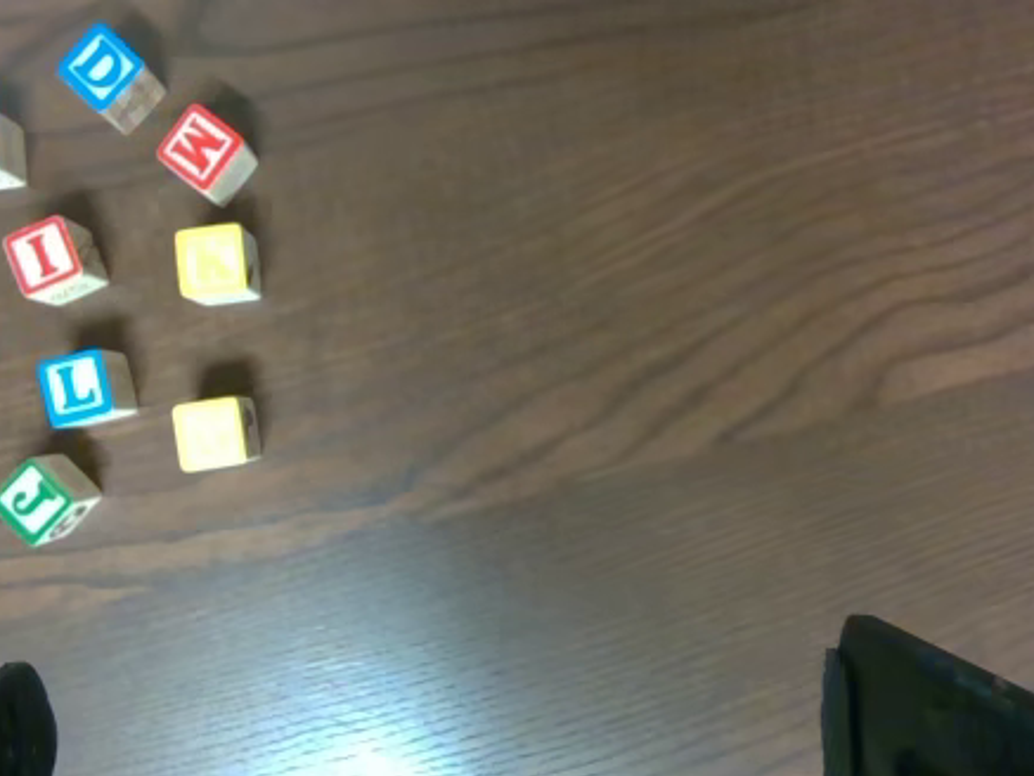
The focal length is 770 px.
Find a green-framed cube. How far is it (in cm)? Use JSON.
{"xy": [48, 498], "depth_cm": 35.1}
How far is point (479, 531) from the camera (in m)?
0.37
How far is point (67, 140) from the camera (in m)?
0.38
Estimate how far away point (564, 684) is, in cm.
37.3
